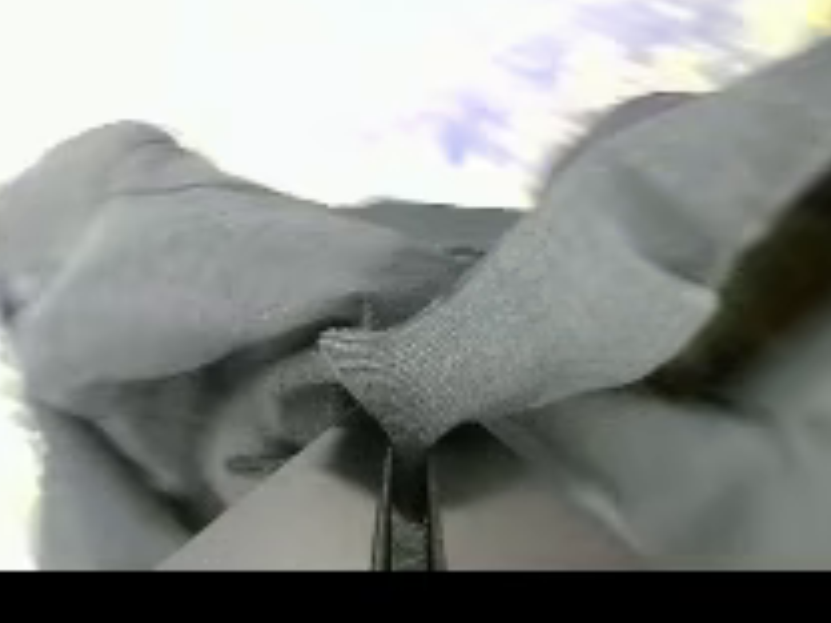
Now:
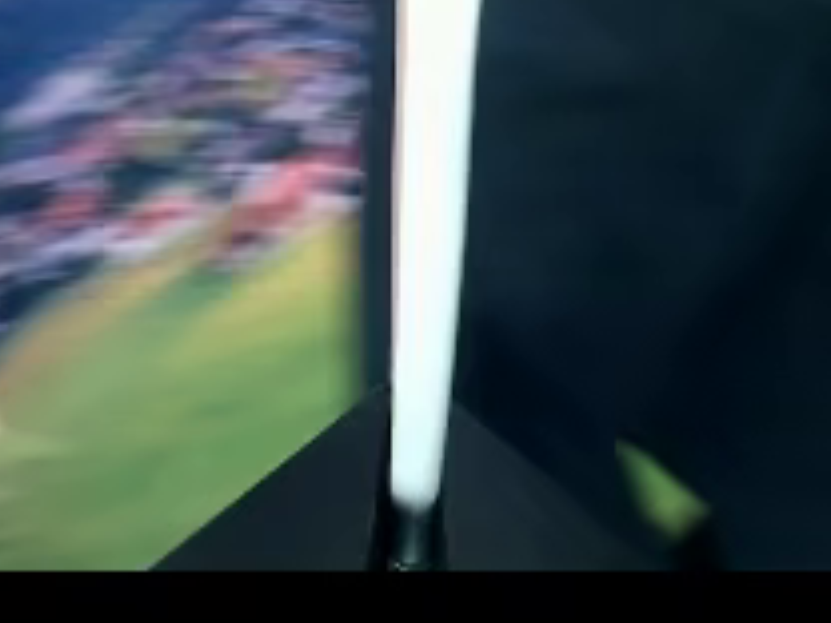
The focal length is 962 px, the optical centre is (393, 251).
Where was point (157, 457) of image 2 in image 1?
out of view
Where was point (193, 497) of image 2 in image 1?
out of view
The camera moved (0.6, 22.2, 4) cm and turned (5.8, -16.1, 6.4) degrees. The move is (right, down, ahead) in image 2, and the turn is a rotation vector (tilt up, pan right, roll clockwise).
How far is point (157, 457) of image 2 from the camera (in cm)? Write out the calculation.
Same point in image 1: out of view, so can't triangulate
Estimated depth ~ 41.0 cm
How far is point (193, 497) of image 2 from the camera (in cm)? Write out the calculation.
Same point in image 1: out of view, so can't triangulate
Estimated depth ~ 40.5 cm
